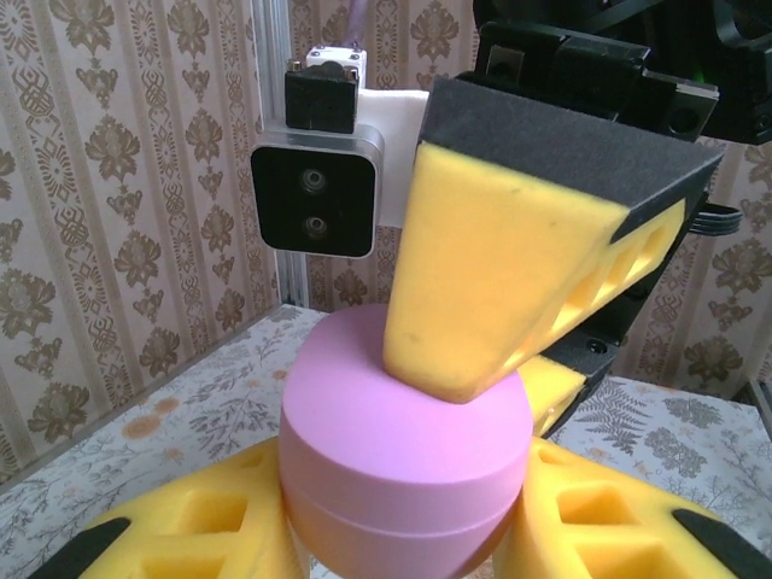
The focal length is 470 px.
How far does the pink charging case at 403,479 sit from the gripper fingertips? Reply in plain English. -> 33 mm, roughly.
